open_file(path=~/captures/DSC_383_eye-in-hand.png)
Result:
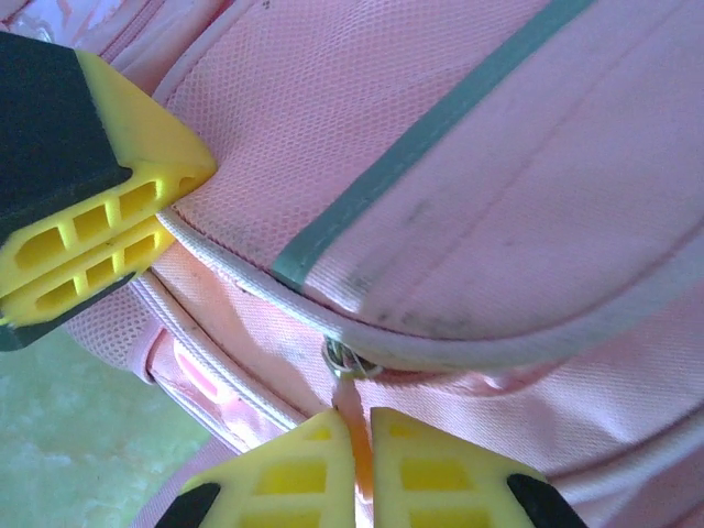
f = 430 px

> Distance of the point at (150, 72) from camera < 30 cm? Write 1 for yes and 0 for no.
1
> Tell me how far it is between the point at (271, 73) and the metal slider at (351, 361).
8.2 cm
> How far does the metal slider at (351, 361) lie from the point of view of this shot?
9.0 cm
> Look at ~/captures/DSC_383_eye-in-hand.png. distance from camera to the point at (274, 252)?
9.6 cm
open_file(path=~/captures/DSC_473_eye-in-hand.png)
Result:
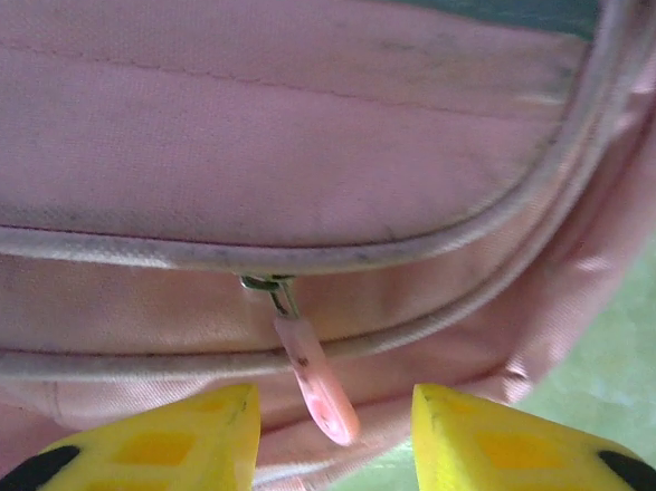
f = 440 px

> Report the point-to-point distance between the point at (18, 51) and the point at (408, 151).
7.1 cm
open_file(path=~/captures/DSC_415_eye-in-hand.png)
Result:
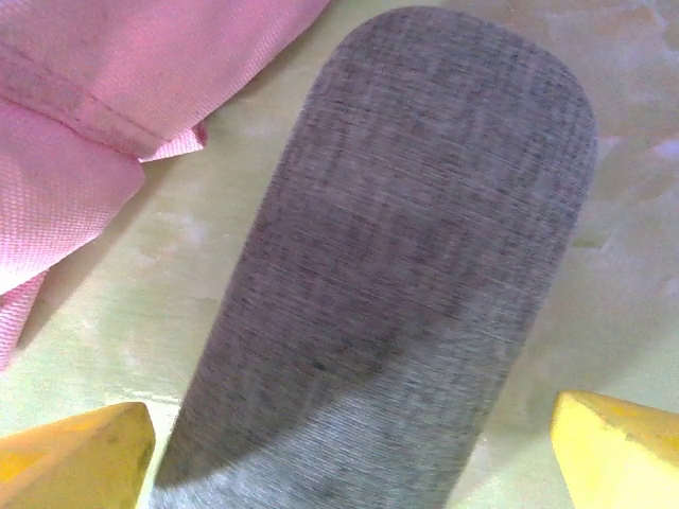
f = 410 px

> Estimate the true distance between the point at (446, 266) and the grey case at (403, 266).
0.8 cm
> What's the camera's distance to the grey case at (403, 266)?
7.3 cm
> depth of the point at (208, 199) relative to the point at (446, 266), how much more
4.0 cm
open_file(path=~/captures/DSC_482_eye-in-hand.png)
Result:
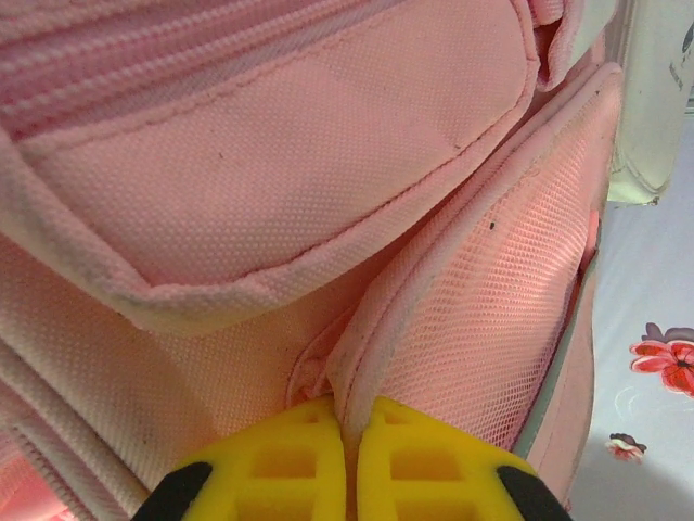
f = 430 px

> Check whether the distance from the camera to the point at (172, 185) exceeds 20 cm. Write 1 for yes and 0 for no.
0
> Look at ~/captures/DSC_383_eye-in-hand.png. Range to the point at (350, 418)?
8.6 cm
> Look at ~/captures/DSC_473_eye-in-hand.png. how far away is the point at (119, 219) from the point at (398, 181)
5.0 cm
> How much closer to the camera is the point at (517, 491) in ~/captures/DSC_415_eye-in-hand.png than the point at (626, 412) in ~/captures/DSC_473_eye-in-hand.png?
7.4 cm
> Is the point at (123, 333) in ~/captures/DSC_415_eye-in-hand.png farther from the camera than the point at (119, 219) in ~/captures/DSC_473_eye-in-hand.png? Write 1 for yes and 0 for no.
1
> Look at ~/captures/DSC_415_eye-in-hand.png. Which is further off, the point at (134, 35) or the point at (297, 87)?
the point at (297, 87)
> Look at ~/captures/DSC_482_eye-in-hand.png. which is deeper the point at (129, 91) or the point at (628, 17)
the point at (628, 17)
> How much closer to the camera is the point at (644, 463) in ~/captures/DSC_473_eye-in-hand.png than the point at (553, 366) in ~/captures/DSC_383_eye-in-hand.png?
3.4 cm
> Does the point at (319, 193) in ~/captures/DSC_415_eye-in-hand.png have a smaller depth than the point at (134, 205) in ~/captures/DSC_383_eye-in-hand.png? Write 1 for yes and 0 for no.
1
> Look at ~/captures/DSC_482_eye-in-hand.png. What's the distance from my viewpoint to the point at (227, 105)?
7.2 cm
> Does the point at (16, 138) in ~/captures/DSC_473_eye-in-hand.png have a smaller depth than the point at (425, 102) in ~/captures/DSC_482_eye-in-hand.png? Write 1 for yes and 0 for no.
1
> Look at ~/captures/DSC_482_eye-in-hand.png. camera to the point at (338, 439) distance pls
7.1 cm
